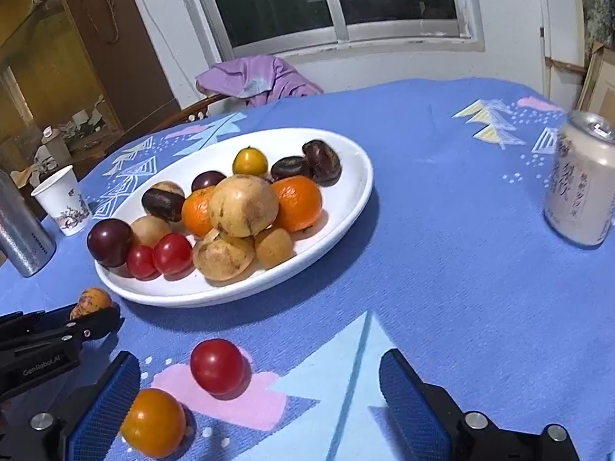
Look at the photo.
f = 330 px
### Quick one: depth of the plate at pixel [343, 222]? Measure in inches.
7.8 inches.

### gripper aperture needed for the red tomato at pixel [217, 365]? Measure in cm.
2.9 centimeters.

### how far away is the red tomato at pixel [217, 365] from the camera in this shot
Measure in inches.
6.6 inches.

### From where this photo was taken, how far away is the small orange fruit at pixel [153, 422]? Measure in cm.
14.6 centimeters.

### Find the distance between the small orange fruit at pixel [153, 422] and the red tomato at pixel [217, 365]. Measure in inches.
1.8 inches.

